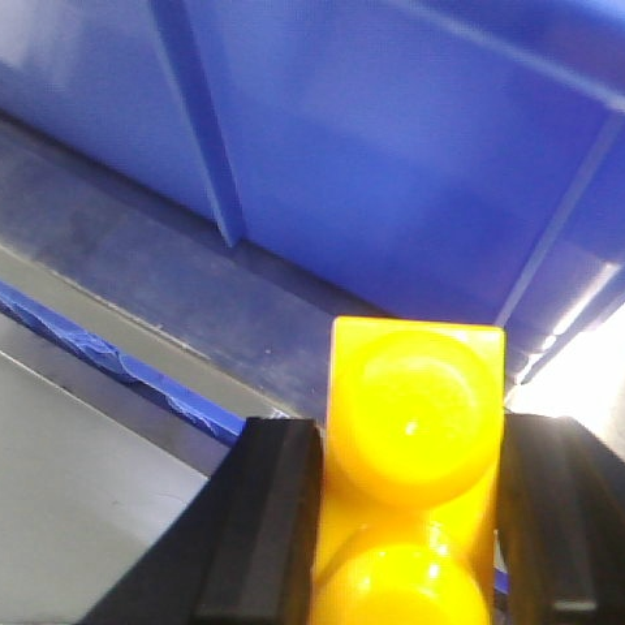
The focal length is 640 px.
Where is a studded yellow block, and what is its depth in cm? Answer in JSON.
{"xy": [413, 439], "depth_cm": 9.5}
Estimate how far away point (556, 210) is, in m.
0.143
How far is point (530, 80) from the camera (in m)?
0.119
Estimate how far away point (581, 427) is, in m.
0.110
